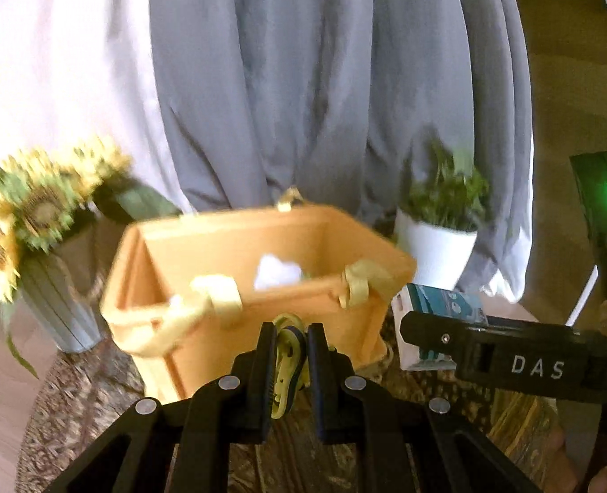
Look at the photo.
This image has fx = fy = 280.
Input: Depth-wise, point (x=255, y=401) or point (x=249, y=93): which comes first?
Output: Out of point (x=255, y=401) and point (x=249, y=93), closest to the camera is point (x=255, y=401).
Input: how far apart point (x=255, y=401) and point (x=469, y=114)
Answer in millimeters.
Output: The segment joining point (x=255, y=401) and point (x=469, y=114) has a length of 515 millimetres.
Input: how far is point (x=257, y=330) from point (x=141, y=59) in real life
Answer in millimeters.
Output: A straight line from point (x=141, y=59) to point (x=257, y=330) would be 455 millimetres long.
Input: point (x=469, y=114) or point (x=141, y=59) nearer to camera
Output: Weighing point (x=469, y=114) against point (x=141, y=59) for camera distance, the nearer is point (x=141, y=59).
Input: Is it the case that point (x=257, y=330) lies farther from the camera than point (x=318, y=164)? Write 1 for yes and 0 for no.
Output: 0
Input: Roughly how far is point (x=284, y=127) from point (x=318, y=164) in the actual scene, in millimeters?
Output: The actual distance between point (x=284, y=127) and point (x=318, y=164) is close to 79 millimetres.
Input: Find the distance between point (x=284, y=127) and the camera. Answer in millimeters.
Output: The distance between the lens and point (x=284, y=127) is 397 millimetres.
